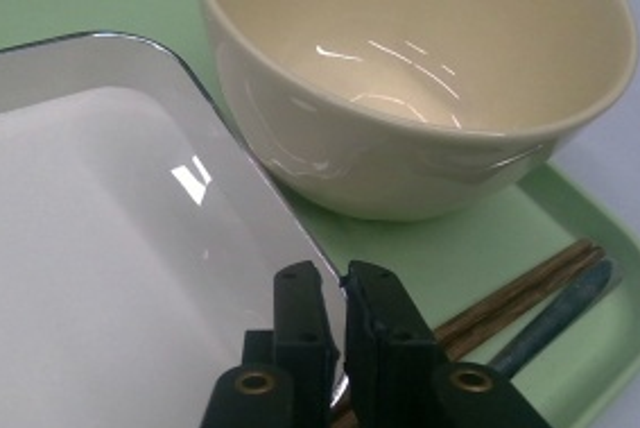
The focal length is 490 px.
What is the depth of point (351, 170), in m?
0.12
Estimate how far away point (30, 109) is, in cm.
17.4
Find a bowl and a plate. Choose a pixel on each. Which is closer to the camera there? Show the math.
Bowl: at (403, 100), depth ≈ 19.7 cm
Plate: at (57, 232), depth ≈ 15.1 cm
Comparison: 15.1 < 19.7
Closer to the camera: plate
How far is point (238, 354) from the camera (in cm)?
14.0
